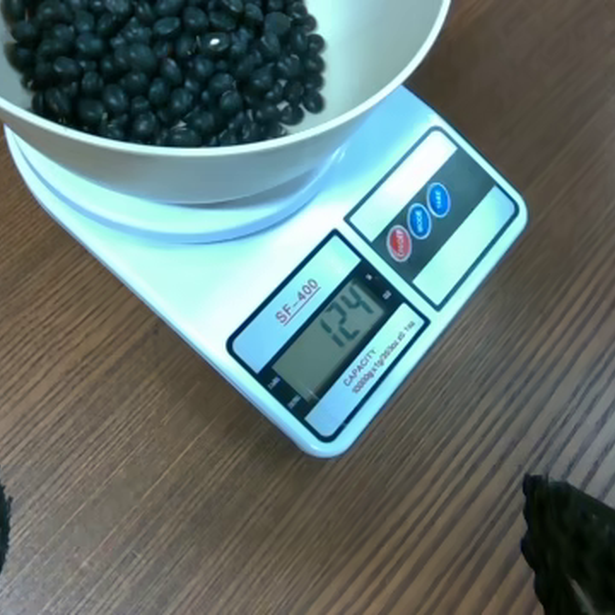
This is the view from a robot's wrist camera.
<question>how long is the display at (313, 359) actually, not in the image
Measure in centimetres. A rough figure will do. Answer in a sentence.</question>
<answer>Measured end to end, the display at (313, 359) is approximately 5 cm.</answer>
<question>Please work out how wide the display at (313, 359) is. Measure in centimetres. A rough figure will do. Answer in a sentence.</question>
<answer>The display at (313, 359) measures 2 cm across.</answer>
